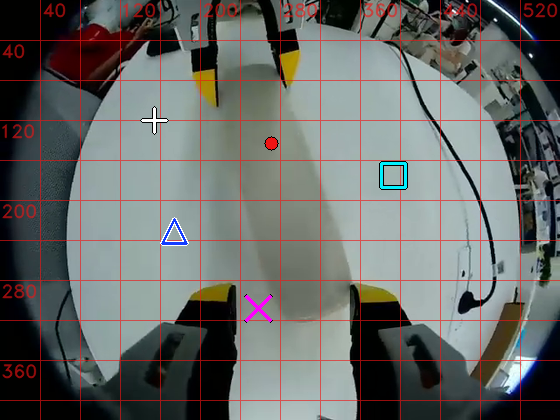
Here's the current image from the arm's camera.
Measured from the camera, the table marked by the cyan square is 0.173 meters away.
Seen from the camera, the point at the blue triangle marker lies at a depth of 0.135 meters.
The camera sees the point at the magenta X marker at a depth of 0.132 meters.
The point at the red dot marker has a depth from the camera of 0.162 meters.
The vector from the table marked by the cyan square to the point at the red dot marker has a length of 0.130 meters.
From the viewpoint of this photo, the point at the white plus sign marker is 0.152 meters away.
